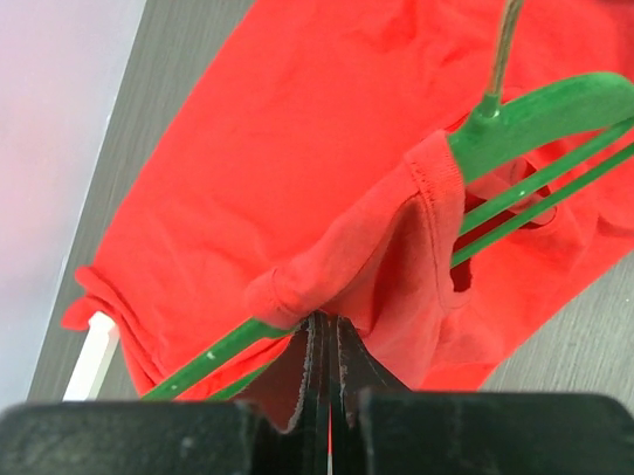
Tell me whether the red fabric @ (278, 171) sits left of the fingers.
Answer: yes
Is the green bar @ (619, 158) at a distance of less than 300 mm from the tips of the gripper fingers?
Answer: yes
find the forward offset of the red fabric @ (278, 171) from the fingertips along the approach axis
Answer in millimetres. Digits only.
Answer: 301
